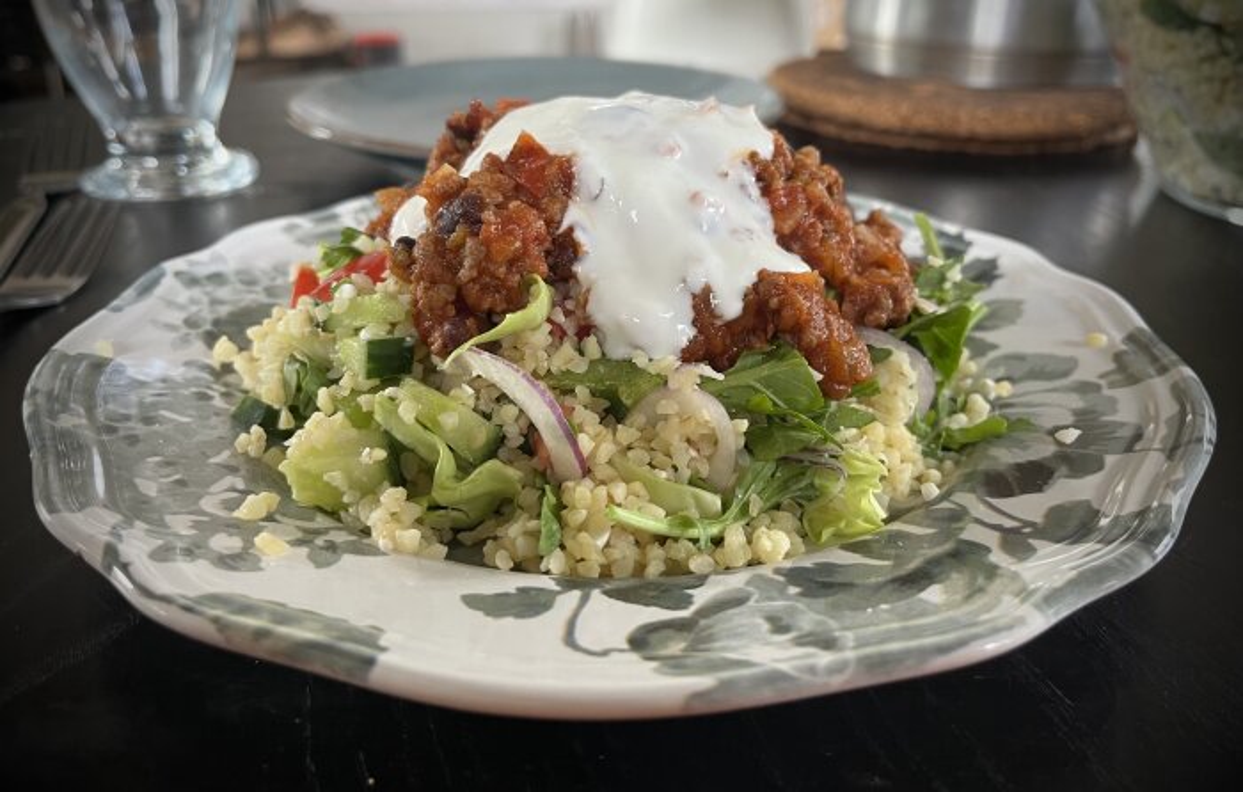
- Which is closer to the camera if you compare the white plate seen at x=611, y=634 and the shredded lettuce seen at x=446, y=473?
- The white plate.
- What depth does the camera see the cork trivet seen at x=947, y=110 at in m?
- 0.907 meters.
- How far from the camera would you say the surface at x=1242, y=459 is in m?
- 0.526 meters.
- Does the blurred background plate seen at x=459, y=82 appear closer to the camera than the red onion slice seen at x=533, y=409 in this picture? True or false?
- False.
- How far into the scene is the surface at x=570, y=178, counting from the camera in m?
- 0.501 meters.
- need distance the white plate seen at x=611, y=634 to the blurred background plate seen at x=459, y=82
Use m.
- 0.562 meters.
